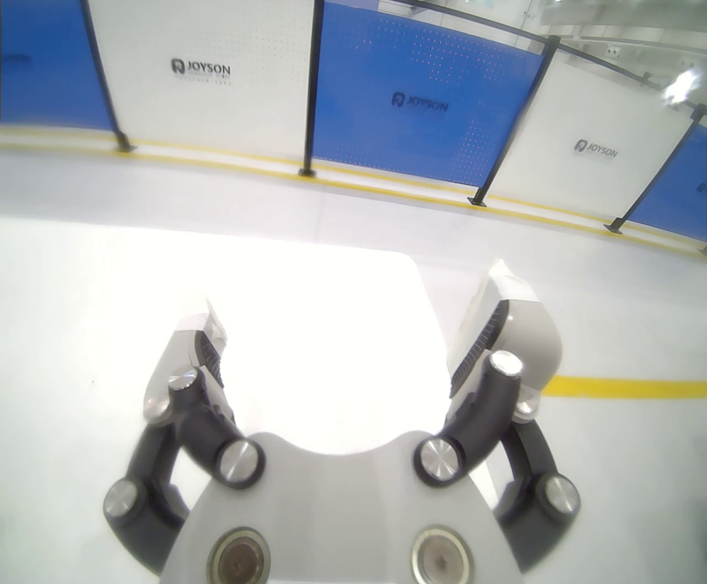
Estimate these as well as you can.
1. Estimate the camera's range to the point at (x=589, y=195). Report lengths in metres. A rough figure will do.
2.19 metres
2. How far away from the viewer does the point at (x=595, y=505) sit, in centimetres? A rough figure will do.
86 centimetres
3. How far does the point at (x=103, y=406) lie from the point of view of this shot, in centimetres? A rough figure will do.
24 centimetres
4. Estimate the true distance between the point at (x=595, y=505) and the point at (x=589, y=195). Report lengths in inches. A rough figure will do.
93 inches
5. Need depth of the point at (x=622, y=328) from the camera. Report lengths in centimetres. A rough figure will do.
147 centimetres
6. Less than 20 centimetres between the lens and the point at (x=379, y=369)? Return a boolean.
false
